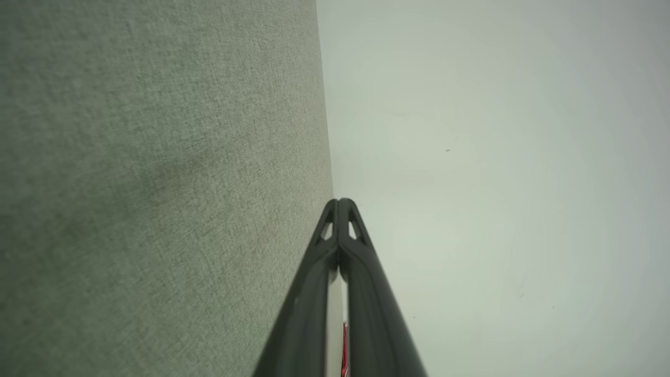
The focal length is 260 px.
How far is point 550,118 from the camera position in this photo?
1.334 ft
